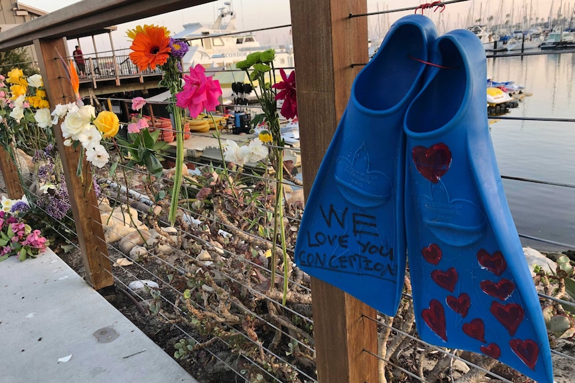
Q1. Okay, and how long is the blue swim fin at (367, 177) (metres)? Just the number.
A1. 0.53

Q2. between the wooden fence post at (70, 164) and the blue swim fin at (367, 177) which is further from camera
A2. wooden fence post

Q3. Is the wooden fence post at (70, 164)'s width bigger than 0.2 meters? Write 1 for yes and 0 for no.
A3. 0

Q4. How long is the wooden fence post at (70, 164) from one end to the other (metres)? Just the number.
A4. 1.00

